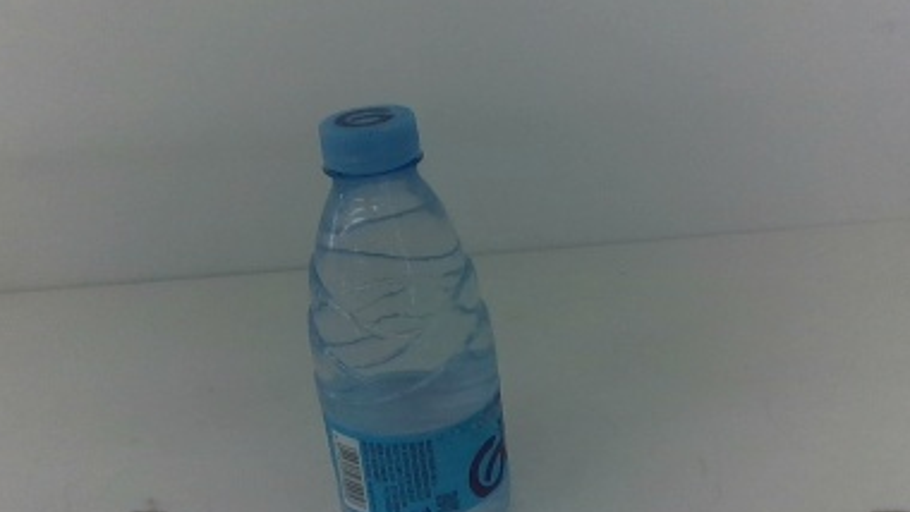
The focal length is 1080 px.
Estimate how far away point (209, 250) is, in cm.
66.3
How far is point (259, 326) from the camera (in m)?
0.596
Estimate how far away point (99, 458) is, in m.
0.488
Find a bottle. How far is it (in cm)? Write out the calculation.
Pixel: (408, 388)
Opposite edges: (313, 348), (489, 323)
Apparent size = √((489 − 313)² + (348 − 323)²) = 178 px
True size ≈ 6.1 cm
Depth = focal length × true size ÷ apparent size = 1080 × 6.1 ÷ 178 = 37.0 cm
